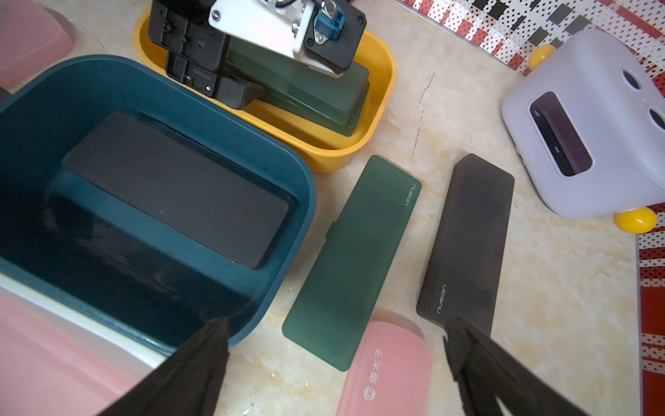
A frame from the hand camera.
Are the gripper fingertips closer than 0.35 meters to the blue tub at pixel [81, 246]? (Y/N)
Y
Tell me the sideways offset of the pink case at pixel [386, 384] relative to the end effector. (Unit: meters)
right 0.05 meters
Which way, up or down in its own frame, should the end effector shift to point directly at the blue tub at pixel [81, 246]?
down
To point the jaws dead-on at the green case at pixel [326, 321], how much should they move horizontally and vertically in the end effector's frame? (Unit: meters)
left 0.01 meters and down 0.10 meters
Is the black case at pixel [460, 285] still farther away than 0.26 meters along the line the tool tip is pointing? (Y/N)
N
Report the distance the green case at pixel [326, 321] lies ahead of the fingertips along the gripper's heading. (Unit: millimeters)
84 millimeters
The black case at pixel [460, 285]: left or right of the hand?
right
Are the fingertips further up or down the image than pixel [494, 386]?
up
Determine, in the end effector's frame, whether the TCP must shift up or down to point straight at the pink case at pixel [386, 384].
down
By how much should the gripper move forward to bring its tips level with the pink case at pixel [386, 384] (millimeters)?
61 millimeters
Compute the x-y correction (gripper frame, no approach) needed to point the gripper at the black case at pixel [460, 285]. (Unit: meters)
right 0.13 meters and down 0.09 meters
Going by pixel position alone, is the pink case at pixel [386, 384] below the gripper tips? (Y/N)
Y
